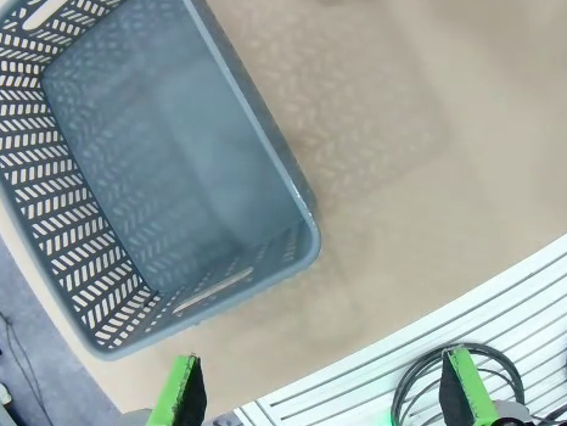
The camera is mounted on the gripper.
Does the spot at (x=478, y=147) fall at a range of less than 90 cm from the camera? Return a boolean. true
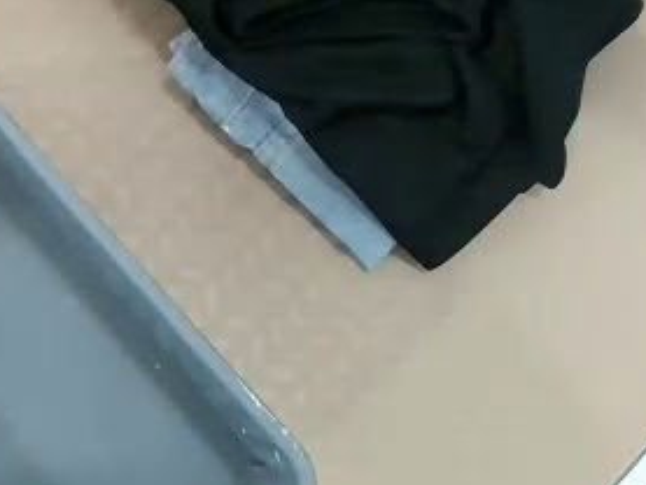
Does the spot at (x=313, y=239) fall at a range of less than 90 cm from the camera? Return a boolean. true
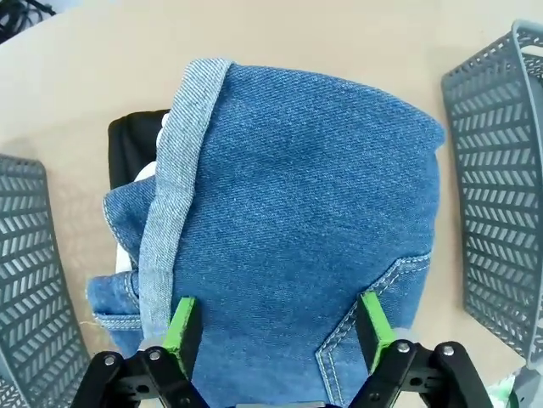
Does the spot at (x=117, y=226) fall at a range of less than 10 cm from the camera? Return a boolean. false
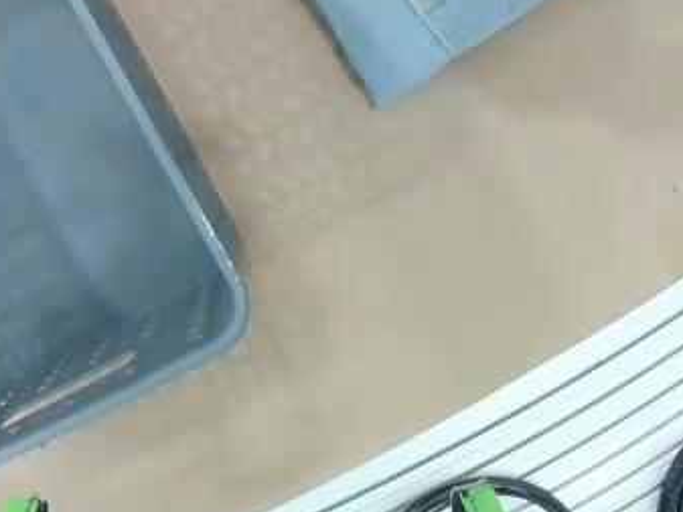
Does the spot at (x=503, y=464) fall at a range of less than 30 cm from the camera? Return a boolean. false
